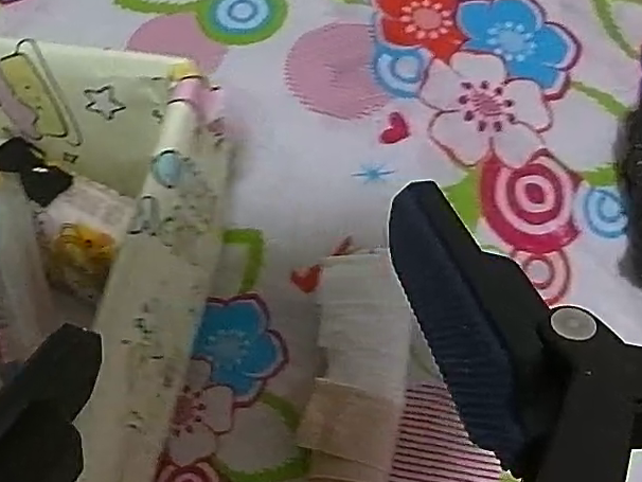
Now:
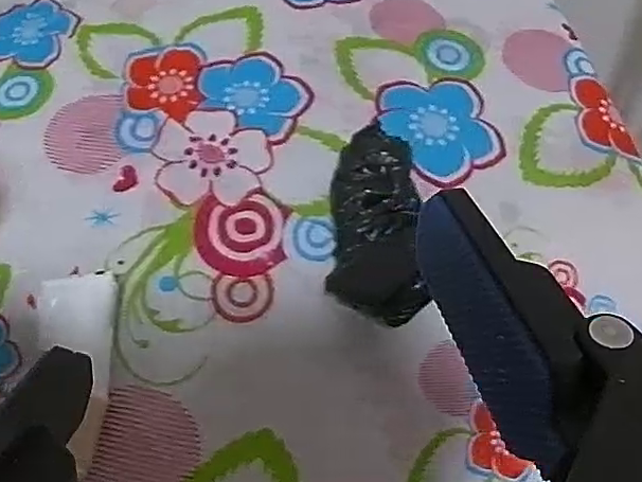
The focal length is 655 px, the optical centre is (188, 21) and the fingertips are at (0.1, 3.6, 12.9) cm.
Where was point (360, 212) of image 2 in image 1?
out of view
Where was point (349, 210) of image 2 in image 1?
out of view
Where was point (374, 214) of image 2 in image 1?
out of view
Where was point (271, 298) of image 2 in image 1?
[569, 279]
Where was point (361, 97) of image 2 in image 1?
[626, 55]
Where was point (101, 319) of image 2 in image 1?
[393, 304]
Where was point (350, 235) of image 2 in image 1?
out of view
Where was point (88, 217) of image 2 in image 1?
[356, 174]
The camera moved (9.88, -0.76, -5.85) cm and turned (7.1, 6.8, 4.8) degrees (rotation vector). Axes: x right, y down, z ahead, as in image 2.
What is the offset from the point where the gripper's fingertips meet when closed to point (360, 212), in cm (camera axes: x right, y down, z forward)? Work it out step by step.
Same point in image 1: out of view, so can't triangulate
Estimated depth ≈ 28.3 cm
Right of the camera ≈ 7.8 cm
Down from the camera ≈ 8.8 cm
From the fingertips = (right, down, depth) − fingertips = (7.8, 8.8, 28.3) − (0.1, 3.6, 12.9) = (7.7, 5.2, 15.4) cm
Between the fingers? no
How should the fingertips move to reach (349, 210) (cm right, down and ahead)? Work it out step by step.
Same point in image 1: out of view, so can't triangulate
Estimated depth ≈ 28.8 cm
Right of the camera ≈ 7.4 cm
Down from the camera ≈ 8.7 cm
From the fingertips = (right, down, depth) − fingertips = (7.4, 8.7, 28.8) − (0.1, 3.6, 12.9) = (7.3, 5.1, 15.9) cm
Between the fingers? no
